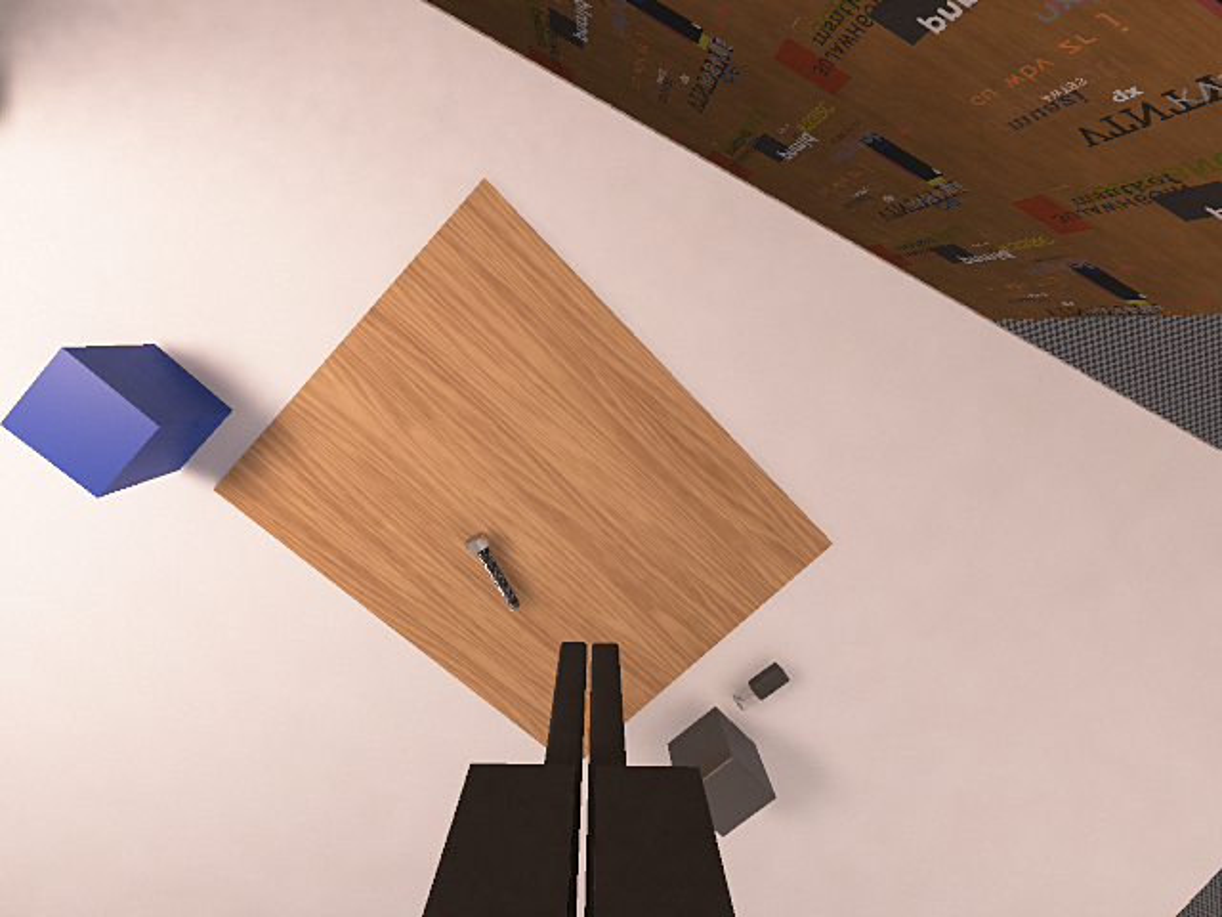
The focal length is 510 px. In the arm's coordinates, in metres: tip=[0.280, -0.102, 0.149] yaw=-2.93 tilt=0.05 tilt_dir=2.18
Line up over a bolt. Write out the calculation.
Bolt: at (491, 566)
Spot straight below the gripper: (589, 452)
Offset right in the picture ≈ -0.061 m
Offset up in the picture ≈ -0.073 m
Picture right, in the arm's axes = (cos(yaw), sin(yaw)) = (cos(-2.93), sin(-2.93)) = (-0.978, -0.210)
Picture up, in the arm's axes = (-sin(yaw), cos(yaw)) = (0.210, -0.978)
Move = offset right × picture right + offset up × picture up = -0.061 × (-0.978, -0.210) + (-0.073) × (0.210, -0.978) = (0.044, 0.084) m
Goal = tip + move = (0.280, -0.102) + (0.044, 0.084) = (0.324, -0.018) m
Distance to move = √(0.044² + 0.084²) = 0.095 m
Lined up before moving (within 0.02 m)? 0.095 ≥ 0.02, so no
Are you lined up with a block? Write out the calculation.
Block: at (724, 768)
Spot straight below the gripper: (589, 452)
Offset right in the picture ≈ 0.092 m
Offset up in the picture ≈ -0.195 m
Picture right, in the arm's axes = (cos(yaw), sin(yaw)) = (cos(-2.93), sin(-2.93)) = (-0.978, -0.210)
Picture up, in the arm's axes = (-sin(yaw), cos(yaw)) = (0.210, -0.978)
Move = offset right × picture right + offset up × picture up = 0.092 × (-0.978, -0.210) + (-0.195) × (0.210, -0.978) = (-0.131, 0.171) m
Goal = tip + move = (0.280, -0.102) + (-0.131, 0.171) = (0.149, 0.069) m
Distance to move = √((-0.131)² + 0.171²) = 0.215 m
Lined up (within 0.02 m)? 0.215 ≥ 0.02, so no
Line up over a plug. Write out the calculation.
Plug: at (760, 686)
Spot straight below the gripper: (589, 452)
Offset right in the picture ≈ 0.123 m
Offset up in the picture ≈ -0.160 m
Picture right, in the arm's axes = (cos(yaw), sin(yaw)) = (cos(-2.93), sin(-2.93)) = (-0.978, -0.210)
Picture up, in the arm's axes = (-sin(yaw), cos(yaw)) = (0.210, -0.978)
Move = offset right × picture right + offset up × picture up = 0.123 × (-0.978, -0.210) + (-0.160) × (0.210, -0.978) = (-0.154, 0.131) m
Goal = tip + move = (0.280, -0.102) + (-0.154, 0.131) = (0.126, 0.029) m
Distance to move = √((-0.154)² + 0.131²) = 0.202 m
Lined up before moving (within 0.02 m)? 0.202 ≥ 0.02, so no
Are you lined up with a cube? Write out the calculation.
Cube: at (115, 415)
Spot straight below the gripper: (589, 452)
Offset right in the picture ≈ -0.234 m
Offset up in the picture ≈ 0.024 m
Picture right, in the arm's axes = (cos(yaw), sin(yaw)) = (cos(-2.93), sin(-2.93)) = (-0.978, -0.210)
Picture up, in the arm's axes = (-sin(yaw), cos(yaw)) = (0.210, -0.978)
Move = offset right × picture right + offset up × picture up = -0.234 × (-0.978, -0.210) + 0.024 × (0.210, -0.978) = (0.234, 0.026) m
Goal = tip + move = (0.280, -0.102) + (0.234, 0.026) = (0.514, -0.076) m
Distance to move = √(0.234² + 0.026²) = 0.235 m
Lined up (within 0.02 m)? 0.235 ≥ 0.02, so no
